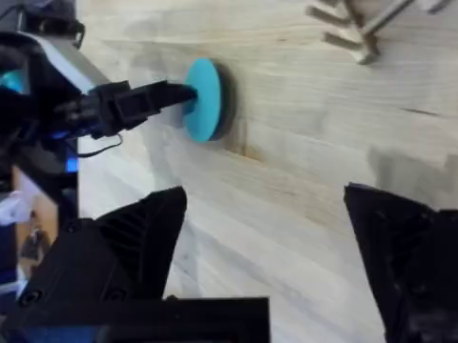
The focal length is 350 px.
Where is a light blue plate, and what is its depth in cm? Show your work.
Position in the image: (202, 110)
Edge pixels: (203, 58), (203, 141)
Apparent span = 141 - 58 = 83 px
True span ≈ 11.2 cm
Depth = focal length * true span / apparent span = 350 * 11.2 / 83 = 47.2 cm
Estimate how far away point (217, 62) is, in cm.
47.6
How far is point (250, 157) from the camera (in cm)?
45.0
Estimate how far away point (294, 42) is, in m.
0.384
